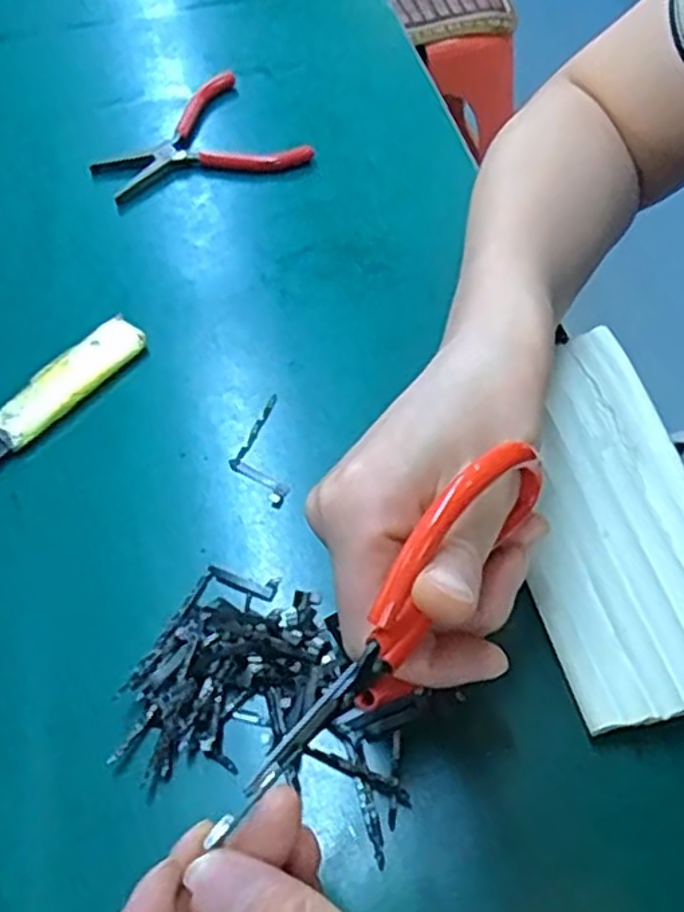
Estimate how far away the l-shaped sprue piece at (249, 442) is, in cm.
37.0
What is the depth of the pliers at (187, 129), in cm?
49.3
